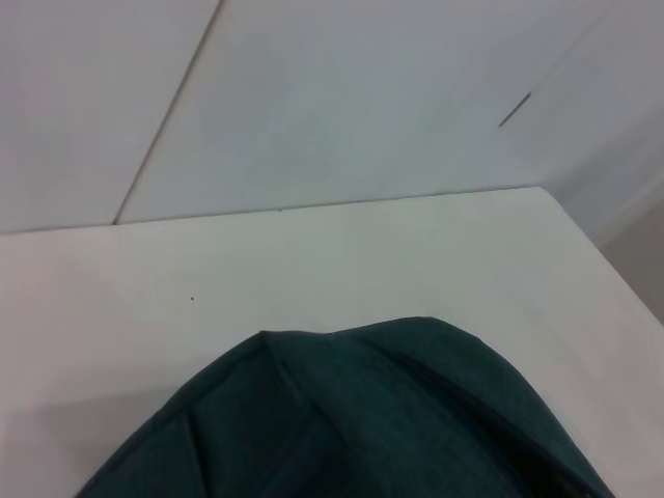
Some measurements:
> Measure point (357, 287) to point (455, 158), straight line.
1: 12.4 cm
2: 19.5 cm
2: 19.5 cm
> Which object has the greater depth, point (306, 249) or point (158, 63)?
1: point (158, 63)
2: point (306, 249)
2: point (306, 249)
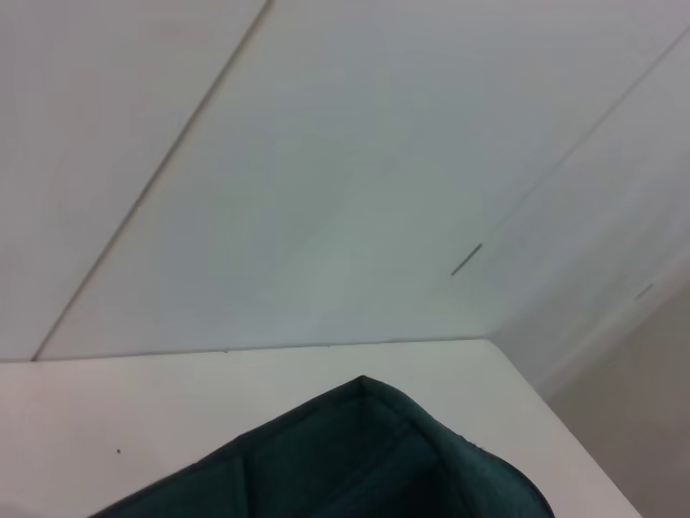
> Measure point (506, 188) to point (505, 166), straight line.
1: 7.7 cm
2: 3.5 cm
2: 3.5 cm
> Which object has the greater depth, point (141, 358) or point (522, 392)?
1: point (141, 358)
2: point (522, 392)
2: point (522, 392)
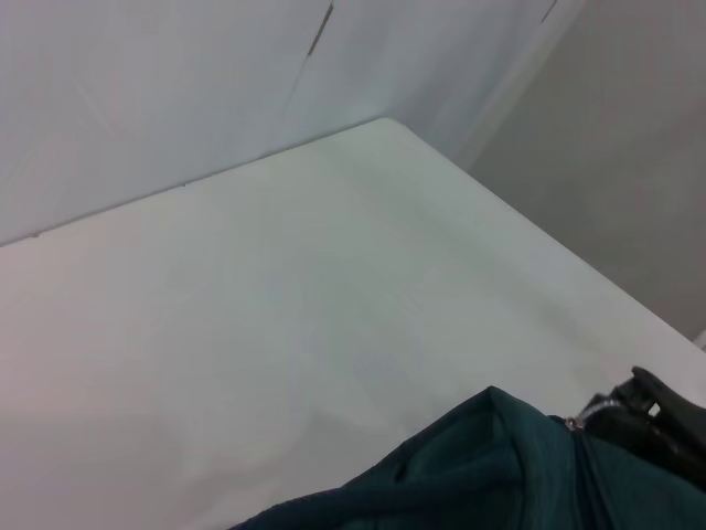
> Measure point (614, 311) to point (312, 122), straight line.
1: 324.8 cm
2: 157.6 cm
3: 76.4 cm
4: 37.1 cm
4: 37.1 cm
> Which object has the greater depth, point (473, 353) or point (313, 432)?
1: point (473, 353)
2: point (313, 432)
1: point (473, 353)
